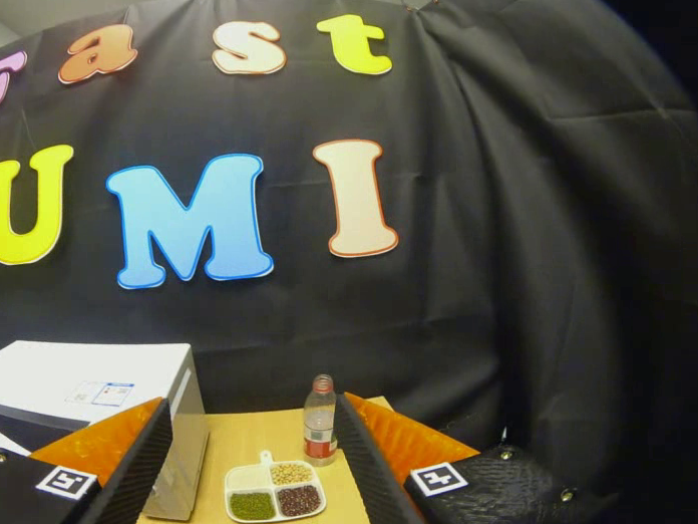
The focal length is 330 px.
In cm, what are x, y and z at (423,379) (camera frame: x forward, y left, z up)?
(76.1, -21.0, -33.0)

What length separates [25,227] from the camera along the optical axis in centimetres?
43.0

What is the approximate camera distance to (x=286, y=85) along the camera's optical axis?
648mm

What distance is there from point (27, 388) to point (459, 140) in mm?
1056

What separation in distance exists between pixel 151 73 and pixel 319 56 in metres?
0.423

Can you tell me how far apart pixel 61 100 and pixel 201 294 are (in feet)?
2.136

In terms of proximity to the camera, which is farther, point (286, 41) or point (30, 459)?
point (286, 41)

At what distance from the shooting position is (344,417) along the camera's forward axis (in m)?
0.133

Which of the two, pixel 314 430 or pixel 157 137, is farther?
pixel 157 137

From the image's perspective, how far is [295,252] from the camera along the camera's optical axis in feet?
2.195

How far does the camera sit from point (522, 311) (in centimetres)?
66.4

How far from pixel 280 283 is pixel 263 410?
1.120 feet

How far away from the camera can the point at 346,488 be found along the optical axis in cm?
39.3

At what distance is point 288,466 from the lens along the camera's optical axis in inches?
17.14

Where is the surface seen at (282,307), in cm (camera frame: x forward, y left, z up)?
(66.4, 13.9, -11.0)

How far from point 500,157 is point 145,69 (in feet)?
2.894

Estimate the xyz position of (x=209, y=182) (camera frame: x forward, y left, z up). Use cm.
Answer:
(60.5, 28.3, 19.4)

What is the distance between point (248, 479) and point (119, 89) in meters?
0.952

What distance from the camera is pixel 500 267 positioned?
72.5 cm

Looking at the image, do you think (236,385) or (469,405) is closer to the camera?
(236,385)

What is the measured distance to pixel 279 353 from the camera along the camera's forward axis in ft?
2.183
